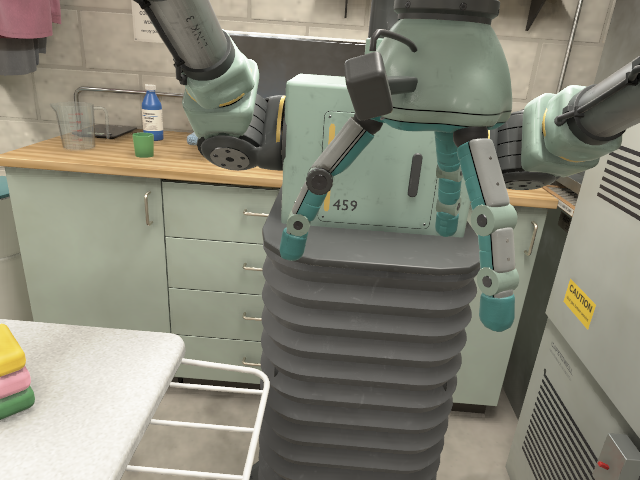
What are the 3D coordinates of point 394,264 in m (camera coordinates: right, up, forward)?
(0.094, -0.031, 0.600)

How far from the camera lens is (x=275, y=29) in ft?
6.08

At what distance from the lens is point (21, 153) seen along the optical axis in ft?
4.95

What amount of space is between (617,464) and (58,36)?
228.1cm

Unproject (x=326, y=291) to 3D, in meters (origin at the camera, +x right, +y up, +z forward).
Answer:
(0.009, -0.068, 0.627)

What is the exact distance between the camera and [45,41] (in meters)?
1.82

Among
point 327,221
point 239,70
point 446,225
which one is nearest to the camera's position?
point 446,225

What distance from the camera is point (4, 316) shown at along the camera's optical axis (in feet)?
6.12

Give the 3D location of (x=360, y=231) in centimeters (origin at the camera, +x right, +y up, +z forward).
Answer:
(5.9, 1.2, 69.7)

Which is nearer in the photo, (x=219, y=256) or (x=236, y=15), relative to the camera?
(x=219, y=256)

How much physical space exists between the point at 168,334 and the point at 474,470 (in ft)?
4.35

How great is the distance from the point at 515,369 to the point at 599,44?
129.6 cm

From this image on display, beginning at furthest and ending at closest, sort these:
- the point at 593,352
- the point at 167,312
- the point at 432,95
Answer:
the point at 167,312
the point at 593,352
the point at 432,95

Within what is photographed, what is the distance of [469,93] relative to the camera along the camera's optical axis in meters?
0.26

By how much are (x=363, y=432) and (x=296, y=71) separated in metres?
1.25

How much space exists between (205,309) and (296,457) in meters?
0.99

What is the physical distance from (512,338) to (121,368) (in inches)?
54.47

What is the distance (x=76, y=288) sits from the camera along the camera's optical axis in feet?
5.39

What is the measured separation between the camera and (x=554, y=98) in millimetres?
587

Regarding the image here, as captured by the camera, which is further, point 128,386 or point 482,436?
point 482,436

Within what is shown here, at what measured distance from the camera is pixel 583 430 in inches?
45.59

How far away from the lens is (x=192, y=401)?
5.916 feet

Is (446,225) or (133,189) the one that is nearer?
(446,225)
